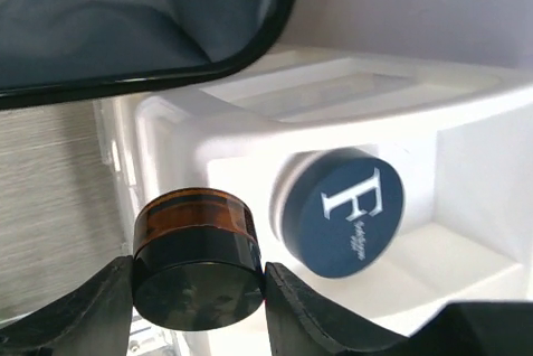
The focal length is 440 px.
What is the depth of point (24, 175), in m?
0.39
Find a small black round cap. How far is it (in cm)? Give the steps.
Pixel: (342, 213)
Edge pixels: (303, 262), (383, 160)
Span in pixels = √((383 − 303)² + (262 − 160)²) = 130 px
Actual span ≈ 6.6 cm
Distance = focal length × actual span / span in pixels = 440 × 6.6 / 130 = 22.3 cm
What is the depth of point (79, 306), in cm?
9.7
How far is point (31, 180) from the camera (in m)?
0.40
